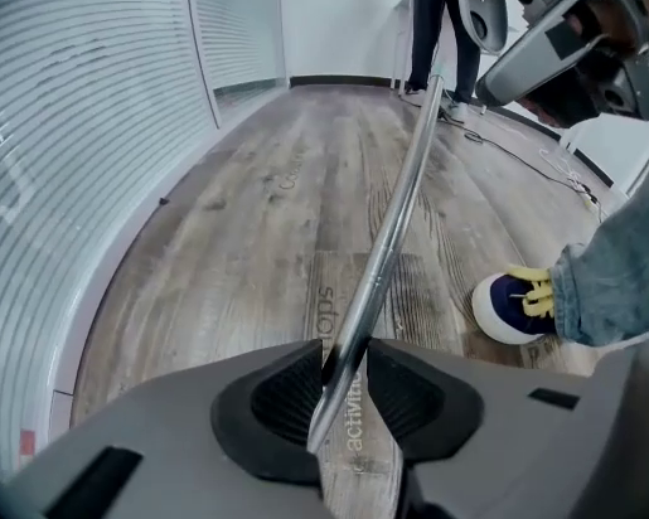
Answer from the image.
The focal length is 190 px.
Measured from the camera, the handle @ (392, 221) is 4.2 inches away.
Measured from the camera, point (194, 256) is 12.0 inches away.
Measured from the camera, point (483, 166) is 18.0 inches away.
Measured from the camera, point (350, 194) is 14.6 inches away.
